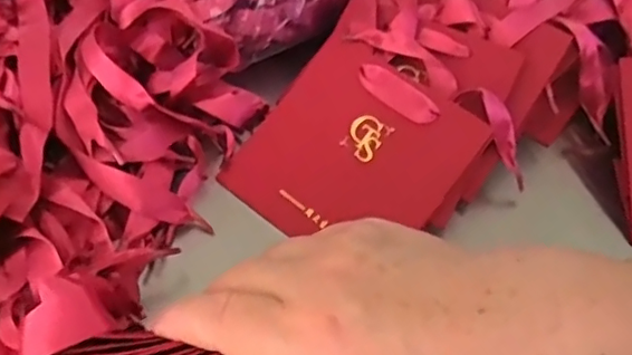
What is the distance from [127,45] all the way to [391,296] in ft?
1.090

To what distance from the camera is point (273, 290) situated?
23.2 centimetres

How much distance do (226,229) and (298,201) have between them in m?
0.054

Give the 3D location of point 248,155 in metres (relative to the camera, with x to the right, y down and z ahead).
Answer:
(-0.049, -0.016, 0.462)

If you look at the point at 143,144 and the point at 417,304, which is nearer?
the point at 417,304

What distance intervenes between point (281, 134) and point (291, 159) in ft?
0.071

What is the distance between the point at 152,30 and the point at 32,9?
85 mm

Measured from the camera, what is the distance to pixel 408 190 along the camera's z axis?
1.414 ft

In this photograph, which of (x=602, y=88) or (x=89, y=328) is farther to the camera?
(x=602, y=88)

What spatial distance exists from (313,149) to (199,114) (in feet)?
0.291

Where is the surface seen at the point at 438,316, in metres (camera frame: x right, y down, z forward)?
(0.041, 0.047, 0.214)

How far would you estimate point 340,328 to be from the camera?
8.41 inches

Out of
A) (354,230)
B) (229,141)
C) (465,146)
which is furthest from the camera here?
(229,141)

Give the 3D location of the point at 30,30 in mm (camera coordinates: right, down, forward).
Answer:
(-200, -103, 446)

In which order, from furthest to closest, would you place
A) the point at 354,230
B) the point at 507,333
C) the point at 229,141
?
the point at 229,141
the point at 354,230
the point at 507,333

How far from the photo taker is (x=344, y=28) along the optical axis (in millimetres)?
472

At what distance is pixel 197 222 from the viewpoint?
43.2cm

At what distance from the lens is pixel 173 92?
44.3 cm

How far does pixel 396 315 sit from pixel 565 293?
5.9 cm

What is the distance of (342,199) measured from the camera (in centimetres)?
43.8

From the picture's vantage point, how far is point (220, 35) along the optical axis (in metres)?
0.451

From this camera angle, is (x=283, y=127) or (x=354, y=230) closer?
(x=354, y=230)

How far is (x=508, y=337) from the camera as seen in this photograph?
0.692ft
